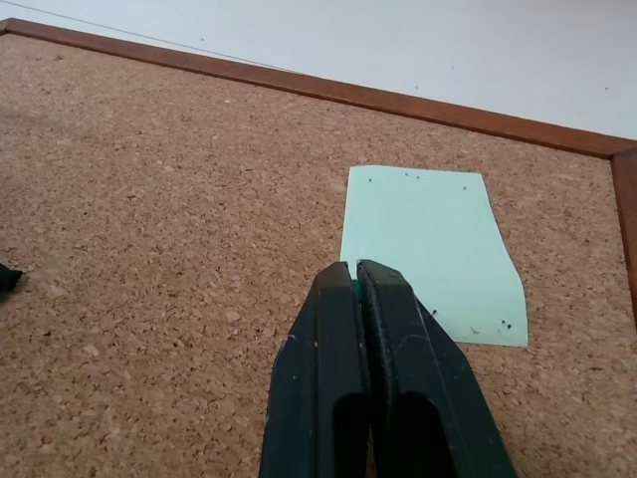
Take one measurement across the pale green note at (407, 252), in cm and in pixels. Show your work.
Actual span ~ 5.4 cm
Edge pixels: (341, 247), (511, 261)
Span in pixels = sqrt((511 - 341)**2 + (261 - 247)**2) = 171 px
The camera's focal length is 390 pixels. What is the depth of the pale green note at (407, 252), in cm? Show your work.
Depth = focal length * actual span / span in pixels = 390 * 5.4 / 171 = 12.3 cm
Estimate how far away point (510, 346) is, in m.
0.102
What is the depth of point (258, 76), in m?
0.213
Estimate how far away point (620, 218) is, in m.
0.137
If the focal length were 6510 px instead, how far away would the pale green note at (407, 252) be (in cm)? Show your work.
Depth = focal length * actual span / span in pixels = 6510 * 5.4 / 171 = 205.6 cm
